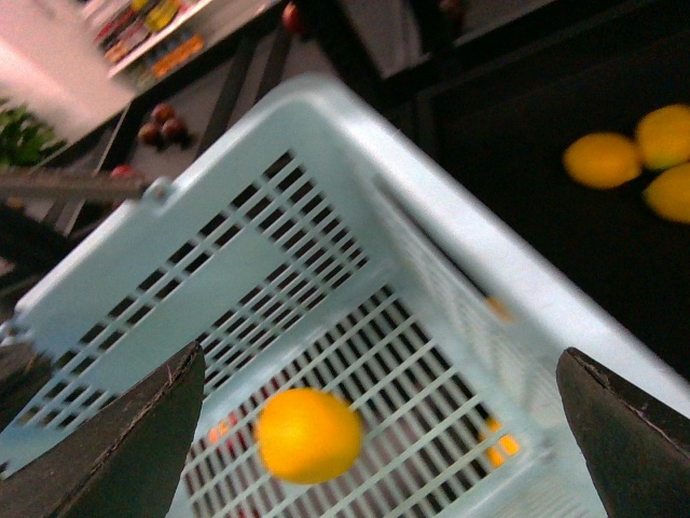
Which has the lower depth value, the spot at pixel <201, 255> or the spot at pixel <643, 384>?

Between the spot at pixel <201, 255> and the spot at pixel <643, 384>, the one more in the foreground is the spot at pixel <643, 384>.

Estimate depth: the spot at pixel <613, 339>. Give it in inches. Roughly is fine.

Along the camera's viewing axis, the spot at pixel <613, 339> is 5 inches out.

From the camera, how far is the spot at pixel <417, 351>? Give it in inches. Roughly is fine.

The spot at pixel <417, 351> lies at roughly 14 inches from the camera.

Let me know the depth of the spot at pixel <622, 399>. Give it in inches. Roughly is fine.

The distance from the camera to the spot at pixel <622, 399> is 3 inches.

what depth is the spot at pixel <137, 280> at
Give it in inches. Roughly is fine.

The spot at pixel <137, 280> sits 11 inches from the camera.

